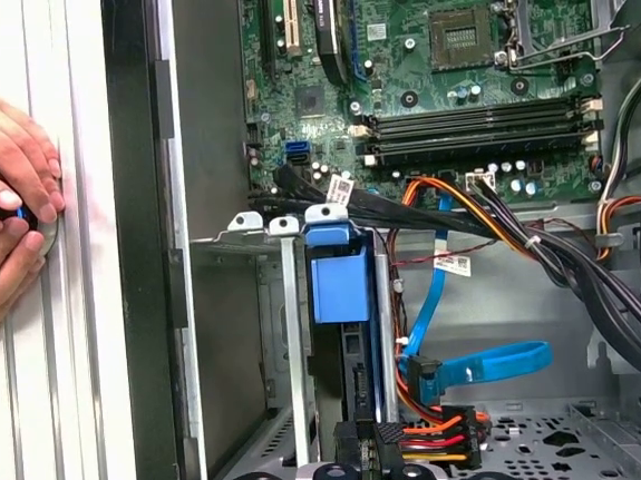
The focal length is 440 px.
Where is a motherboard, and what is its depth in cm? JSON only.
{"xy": [380, 94], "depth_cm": 31.7}
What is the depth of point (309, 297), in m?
0.184
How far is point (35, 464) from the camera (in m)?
0.379
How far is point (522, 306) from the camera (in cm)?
32.2
